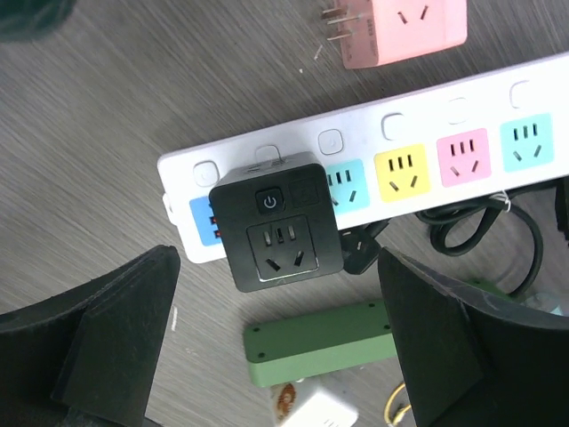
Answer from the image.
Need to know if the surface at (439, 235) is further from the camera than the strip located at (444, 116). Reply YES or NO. YES
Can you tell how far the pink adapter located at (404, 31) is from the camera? The camera sees the pink adapter located at (404, 31) at a depth of 7.8 inches.
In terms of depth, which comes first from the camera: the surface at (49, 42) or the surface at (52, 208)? Comparing the surface at (49, 42) and the surface at (52, 208), the smaller distance from the camera belongs to the surface at (49, 42).
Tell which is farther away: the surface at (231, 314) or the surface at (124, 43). When the surface at (231, 314) and the surface at (124, 43) are compared by camera distance, the farther is the surface at (231, 314).
